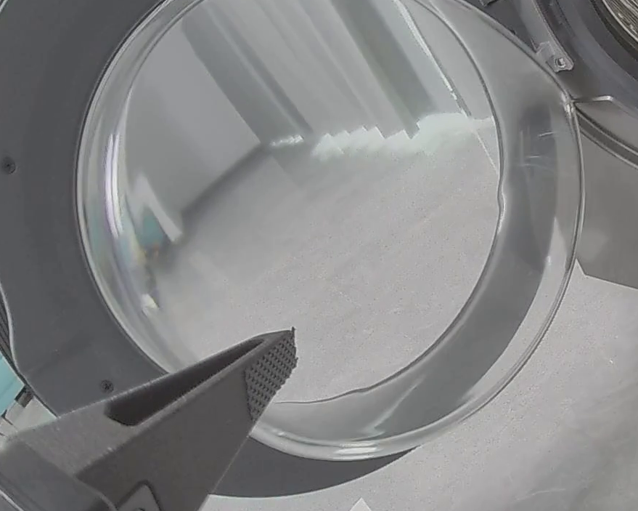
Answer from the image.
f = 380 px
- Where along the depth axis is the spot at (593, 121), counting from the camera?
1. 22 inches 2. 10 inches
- 2
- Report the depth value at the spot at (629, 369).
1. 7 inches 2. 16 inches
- 2
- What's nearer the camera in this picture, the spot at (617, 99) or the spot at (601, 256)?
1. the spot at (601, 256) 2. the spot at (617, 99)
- 2
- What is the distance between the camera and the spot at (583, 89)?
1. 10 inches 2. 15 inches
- 1
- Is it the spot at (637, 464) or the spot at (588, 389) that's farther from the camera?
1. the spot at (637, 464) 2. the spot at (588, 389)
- 2
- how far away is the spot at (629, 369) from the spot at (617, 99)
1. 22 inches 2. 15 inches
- 2
